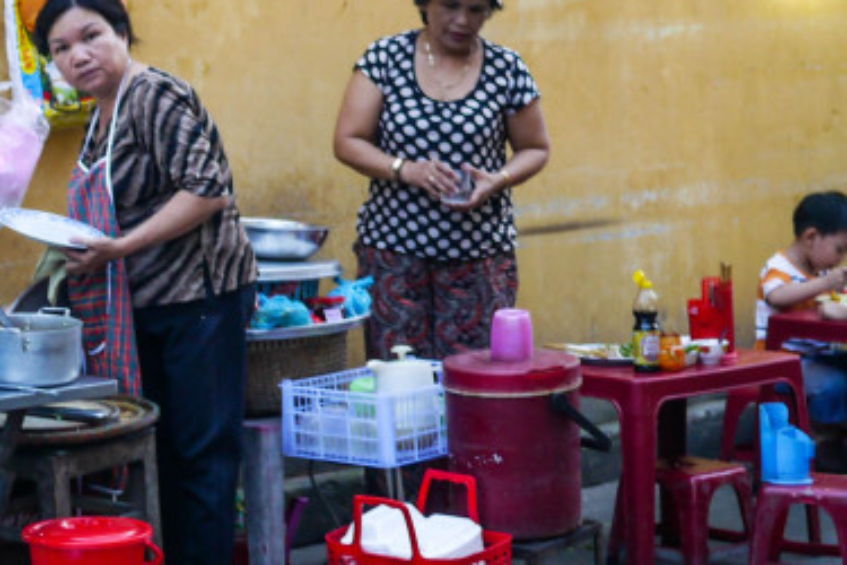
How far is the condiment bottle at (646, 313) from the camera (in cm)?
678.7
